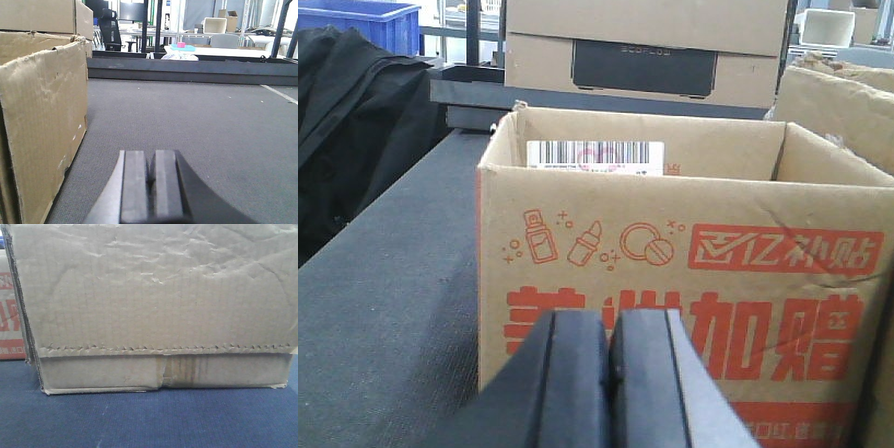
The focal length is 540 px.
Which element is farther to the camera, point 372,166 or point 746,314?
point 372,166

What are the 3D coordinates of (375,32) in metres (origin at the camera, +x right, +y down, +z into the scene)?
(-0.539, -0.468, 1.306)

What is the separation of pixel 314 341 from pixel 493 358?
17.2cm

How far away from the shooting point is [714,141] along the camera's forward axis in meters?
0.406

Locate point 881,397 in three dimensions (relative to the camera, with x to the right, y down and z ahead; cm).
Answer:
(15.4, 9.3, 30.0)

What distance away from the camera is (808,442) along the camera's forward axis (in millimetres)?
311

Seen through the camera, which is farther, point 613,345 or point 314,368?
point 314,368

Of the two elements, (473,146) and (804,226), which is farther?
(473,146)

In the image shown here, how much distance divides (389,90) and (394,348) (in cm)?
72.4

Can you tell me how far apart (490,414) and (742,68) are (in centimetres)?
88.9

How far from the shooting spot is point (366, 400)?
0.329 meters

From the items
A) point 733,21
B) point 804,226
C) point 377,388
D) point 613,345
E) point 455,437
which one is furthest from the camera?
point 733,21

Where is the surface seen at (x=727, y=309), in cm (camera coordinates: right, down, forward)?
(6.6, 4.3, 27.4)

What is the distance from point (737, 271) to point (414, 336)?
0.239 m

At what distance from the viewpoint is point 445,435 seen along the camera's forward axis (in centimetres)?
7.1

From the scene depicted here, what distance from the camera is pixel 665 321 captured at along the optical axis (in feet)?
0.319

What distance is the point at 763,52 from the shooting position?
0.871 m

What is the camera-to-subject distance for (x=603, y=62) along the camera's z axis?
86.8 cm

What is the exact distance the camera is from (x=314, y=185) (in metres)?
0.976

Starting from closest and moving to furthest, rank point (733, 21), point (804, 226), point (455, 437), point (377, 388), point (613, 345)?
point (455, 437) < point (613, 345) < point (804, 226) < point (377, 388) < point (733, 21)

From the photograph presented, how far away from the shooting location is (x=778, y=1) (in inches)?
33.19

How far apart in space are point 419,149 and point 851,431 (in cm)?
87.0

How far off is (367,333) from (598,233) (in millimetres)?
224
